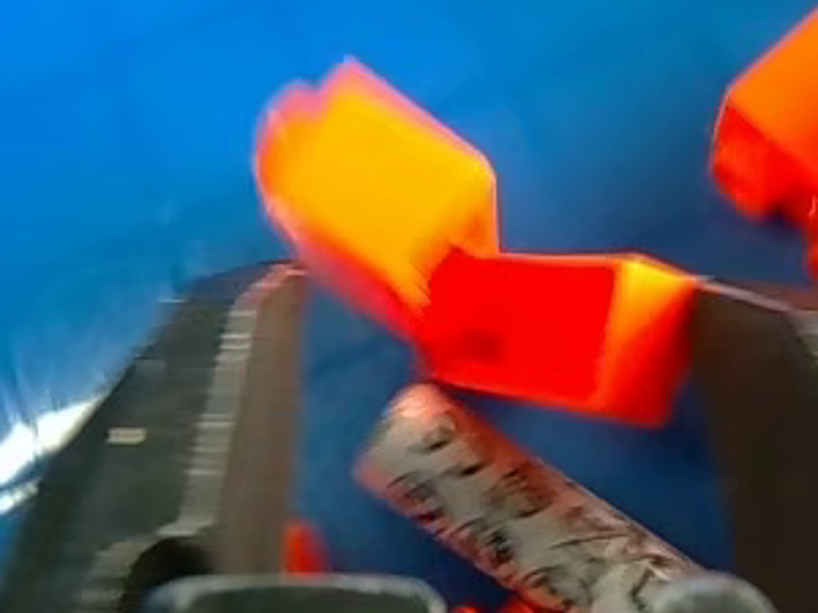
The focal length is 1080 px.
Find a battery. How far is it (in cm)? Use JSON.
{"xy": [511, 510], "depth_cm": 11.2}
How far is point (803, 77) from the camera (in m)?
0.116
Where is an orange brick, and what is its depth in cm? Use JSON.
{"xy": [552, 331], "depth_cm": 10.5}
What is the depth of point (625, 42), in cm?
13.5
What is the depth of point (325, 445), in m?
0.128
